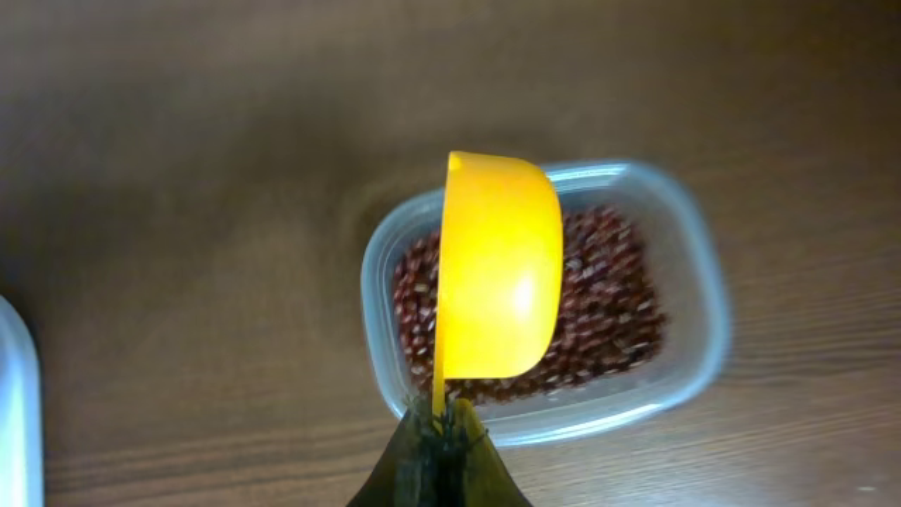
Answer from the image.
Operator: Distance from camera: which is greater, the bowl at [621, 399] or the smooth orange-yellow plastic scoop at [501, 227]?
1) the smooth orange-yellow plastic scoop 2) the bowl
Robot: 2) the bowl
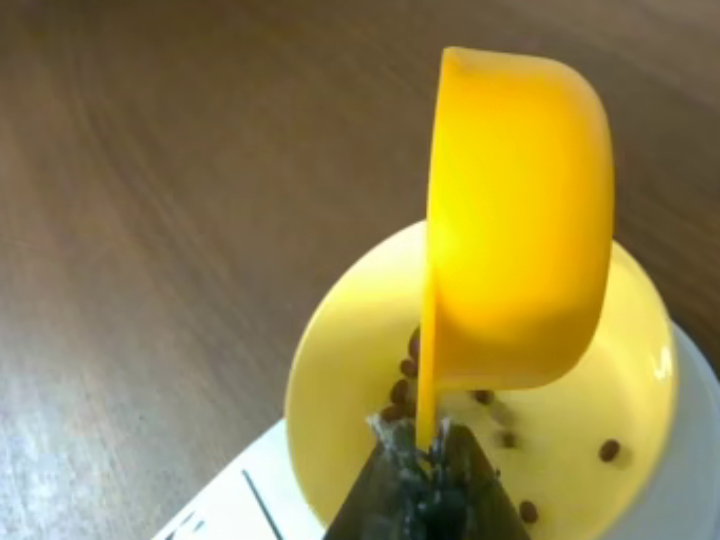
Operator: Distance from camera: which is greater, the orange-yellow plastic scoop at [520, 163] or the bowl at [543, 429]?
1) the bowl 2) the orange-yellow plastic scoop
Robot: 1) the bowl
